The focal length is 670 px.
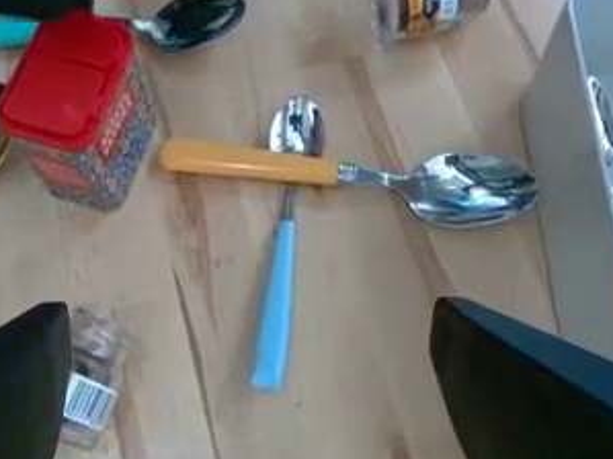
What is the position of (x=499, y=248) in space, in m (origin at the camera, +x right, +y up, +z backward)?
(0.095, -0.010, -0.355)

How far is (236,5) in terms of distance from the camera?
376mm

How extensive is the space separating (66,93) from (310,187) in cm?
13.8

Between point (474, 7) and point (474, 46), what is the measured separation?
0.026 m

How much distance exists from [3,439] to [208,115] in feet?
1.023

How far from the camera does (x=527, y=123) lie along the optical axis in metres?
0.374

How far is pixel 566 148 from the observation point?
322 millimetres

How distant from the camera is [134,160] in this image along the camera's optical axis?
0.348 metres

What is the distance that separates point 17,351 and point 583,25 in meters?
0.338

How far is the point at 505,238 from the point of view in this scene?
1.173 ft

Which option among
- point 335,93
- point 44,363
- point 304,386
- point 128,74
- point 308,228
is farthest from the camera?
point 335,93

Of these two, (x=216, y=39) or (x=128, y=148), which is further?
(x=216, y=39)

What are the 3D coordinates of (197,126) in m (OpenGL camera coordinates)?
(-0.061, 0.058, -0.370)

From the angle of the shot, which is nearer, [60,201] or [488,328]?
[488,328]

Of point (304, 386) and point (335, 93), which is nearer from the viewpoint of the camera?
point (304, 386)

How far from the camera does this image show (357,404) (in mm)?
324

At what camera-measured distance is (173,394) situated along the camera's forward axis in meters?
0.319

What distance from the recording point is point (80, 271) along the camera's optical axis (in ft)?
1.104

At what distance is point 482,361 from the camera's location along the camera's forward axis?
0.315 feet

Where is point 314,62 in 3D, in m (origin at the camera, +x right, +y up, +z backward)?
(0.003, 0.096, -0.388)

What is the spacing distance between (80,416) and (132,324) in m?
0.062

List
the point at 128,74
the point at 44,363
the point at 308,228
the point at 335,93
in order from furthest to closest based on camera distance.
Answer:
1. the point at 335,93
2. the point at 308,228
3. the point at 128,74
4. the point at 44,363

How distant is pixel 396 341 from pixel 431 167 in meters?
0.090
